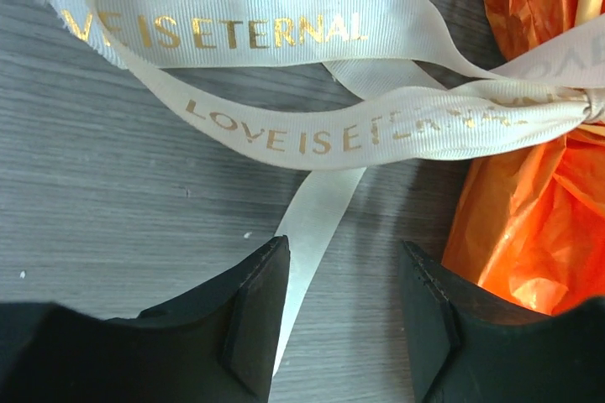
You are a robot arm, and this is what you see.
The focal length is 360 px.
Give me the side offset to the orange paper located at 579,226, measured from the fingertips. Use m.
The left-right offset of the orange paper located at 579,226 with respect to the end effector is 0.10 metres right.
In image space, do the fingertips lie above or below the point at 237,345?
The fingertips appear above the point at 237,345 in the shot.
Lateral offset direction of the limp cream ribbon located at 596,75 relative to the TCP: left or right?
From the hand's current position, the limp cream ribbon located at 596,75 is to the right.
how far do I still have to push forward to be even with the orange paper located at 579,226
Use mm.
Along the gripper's pointing direction, the orange paper located at 579,226 lies ahead of the fingertips by 8 millimetres.
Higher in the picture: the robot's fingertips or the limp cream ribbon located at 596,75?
In the picture, the limp cream ribbon located at 596,75 appears higher than the robot's fingertips.
